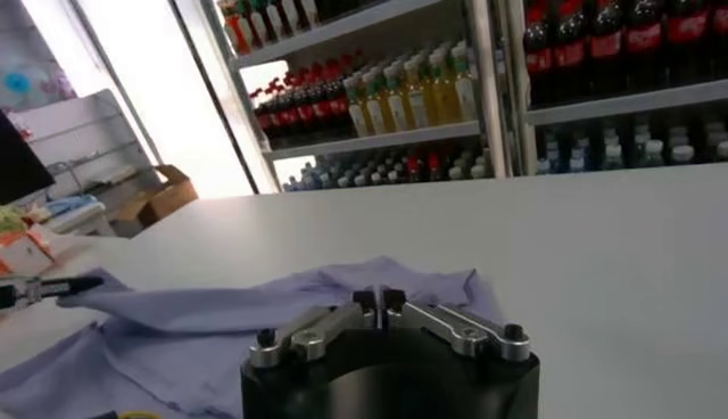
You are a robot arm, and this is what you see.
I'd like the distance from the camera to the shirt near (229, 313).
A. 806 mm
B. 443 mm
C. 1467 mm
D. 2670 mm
B
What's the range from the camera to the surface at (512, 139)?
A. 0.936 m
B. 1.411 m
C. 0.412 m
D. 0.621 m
A
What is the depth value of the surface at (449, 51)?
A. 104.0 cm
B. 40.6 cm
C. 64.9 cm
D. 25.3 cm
A
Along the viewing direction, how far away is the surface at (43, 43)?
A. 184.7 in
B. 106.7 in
B
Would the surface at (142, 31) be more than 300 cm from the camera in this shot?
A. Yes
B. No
B
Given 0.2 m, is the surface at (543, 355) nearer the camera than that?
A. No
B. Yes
A
